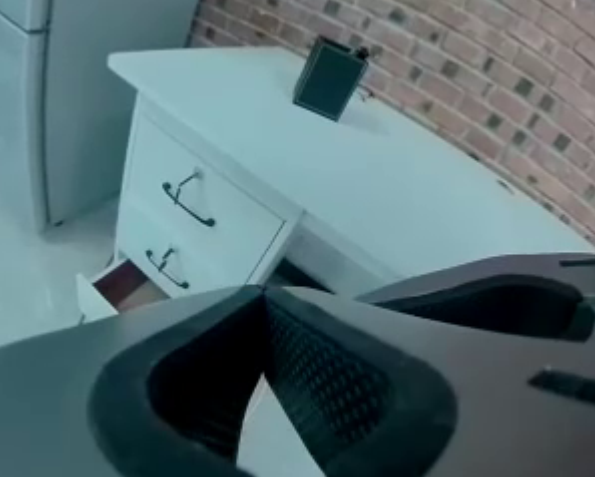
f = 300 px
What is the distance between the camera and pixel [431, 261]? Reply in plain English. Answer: I'd estimate 34.7 centimetres.
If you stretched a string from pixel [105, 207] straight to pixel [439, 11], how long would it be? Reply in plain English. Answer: I'd say 123.5 centimetres.
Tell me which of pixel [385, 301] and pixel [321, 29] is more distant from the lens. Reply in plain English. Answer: That would be pixel [321, 29].
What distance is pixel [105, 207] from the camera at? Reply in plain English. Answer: 98.3 centimetres, roughly.
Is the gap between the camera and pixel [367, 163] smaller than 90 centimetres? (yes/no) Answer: yes
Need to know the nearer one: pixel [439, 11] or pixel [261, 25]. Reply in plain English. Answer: Pixel [439, 11], it seems.
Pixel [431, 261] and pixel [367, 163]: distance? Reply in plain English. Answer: It's about 17.6 centimetres.
